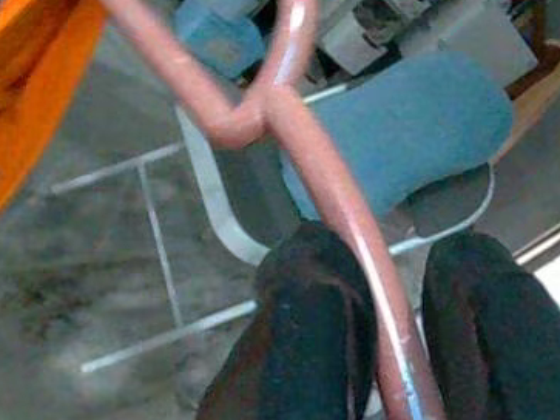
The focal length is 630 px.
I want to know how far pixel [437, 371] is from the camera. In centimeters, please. 8.2
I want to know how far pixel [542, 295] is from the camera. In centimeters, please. 7.7
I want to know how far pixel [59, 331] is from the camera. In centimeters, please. 109.7
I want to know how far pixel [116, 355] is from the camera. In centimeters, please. 107.6
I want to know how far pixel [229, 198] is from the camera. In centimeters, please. 96.9
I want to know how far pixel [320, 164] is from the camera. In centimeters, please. 10.6
